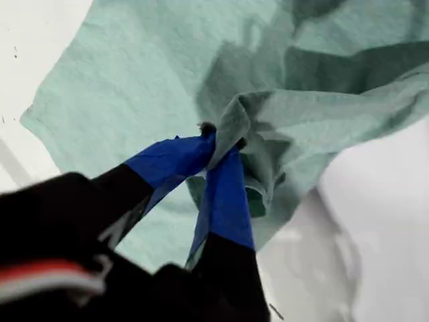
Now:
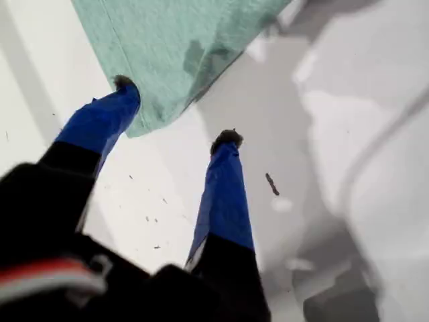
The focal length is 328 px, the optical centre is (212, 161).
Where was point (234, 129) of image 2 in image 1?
hidden
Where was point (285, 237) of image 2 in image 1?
out of view
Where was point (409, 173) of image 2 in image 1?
[349, 269]
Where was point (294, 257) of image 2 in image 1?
out of view
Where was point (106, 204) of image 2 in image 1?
out of view
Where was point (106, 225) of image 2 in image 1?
out of view
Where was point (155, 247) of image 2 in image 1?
out of view
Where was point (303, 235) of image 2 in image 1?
out of view
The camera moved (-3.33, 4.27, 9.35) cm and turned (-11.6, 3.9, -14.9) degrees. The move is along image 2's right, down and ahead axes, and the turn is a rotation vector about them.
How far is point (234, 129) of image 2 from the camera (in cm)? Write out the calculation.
In image 1: hidden, so can't triangulate
Depth ≈ 20.2 cm
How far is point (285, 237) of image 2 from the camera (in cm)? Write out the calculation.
In image 1: out of view, so can't triangulate
Depth ≈ 21.2 cm
